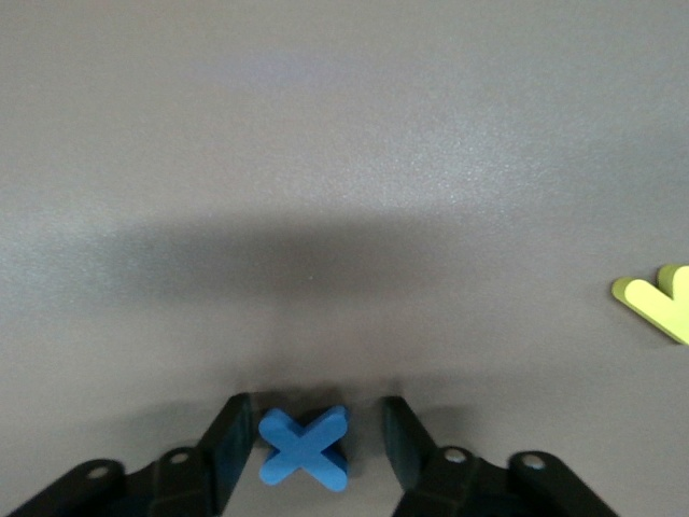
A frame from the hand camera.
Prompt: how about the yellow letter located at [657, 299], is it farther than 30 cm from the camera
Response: nope

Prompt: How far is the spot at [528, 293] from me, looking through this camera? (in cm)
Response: 14.2 cm

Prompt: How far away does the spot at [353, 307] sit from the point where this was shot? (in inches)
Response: 5.7 in

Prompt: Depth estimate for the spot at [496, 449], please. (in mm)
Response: 147 mm

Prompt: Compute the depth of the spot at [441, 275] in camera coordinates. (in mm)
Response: 142 mm

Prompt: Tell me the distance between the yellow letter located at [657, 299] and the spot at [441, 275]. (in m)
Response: 0.069 m

